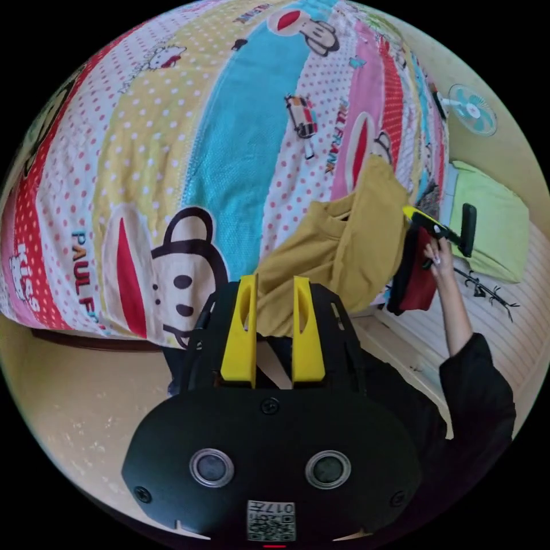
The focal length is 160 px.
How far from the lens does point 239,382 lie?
0.060m

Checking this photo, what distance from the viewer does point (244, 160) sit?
0.162m

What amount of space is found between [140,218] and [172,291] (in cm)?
9.5

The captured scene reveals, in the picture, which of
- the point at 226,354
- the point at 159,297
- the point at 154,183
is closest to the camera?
the point at 226,354

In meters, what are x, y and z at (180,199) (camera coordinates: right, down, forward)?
(-0.105, -0.088, 0.144)

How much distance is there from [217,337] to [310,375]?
0.048 meters

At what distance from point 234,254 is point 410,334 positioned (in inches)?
110.64

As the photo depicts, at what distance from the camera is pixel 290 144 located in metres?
0.179

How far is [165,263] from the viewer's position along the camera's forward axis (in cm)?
16.2

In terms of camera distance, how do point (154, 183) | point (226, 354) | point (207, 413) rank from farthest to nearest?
point (154, 183), point (226, 354), point (207, 413)

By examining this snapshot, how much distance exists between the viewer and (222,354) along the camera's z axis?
68 millimetres

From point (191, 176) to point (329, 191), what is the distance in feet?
0.693

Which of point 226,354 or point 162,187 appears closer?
point 226,354

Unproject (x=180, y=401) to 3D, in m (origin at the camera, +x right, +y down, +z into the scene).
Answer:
(-0.036, 0.046, 0.044)

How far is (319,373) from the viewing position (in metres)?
0.062

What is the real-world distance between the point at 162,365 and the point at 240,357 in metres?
1.074

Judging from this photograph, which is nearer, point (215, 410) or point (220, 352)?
point (215, 410)

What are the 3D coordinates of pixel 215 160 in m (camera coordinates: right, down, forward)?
(-0.071, -0.135, 0.144)

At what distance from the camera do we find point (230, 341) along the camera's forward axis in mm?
74

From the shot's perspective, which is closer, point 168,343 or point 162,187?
point 162,187

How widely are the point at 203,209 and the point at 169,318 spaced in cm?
14.4

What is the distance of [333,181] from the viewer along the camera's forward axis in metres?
0.236

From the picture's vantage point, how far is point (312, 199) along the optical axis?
9.20 inches
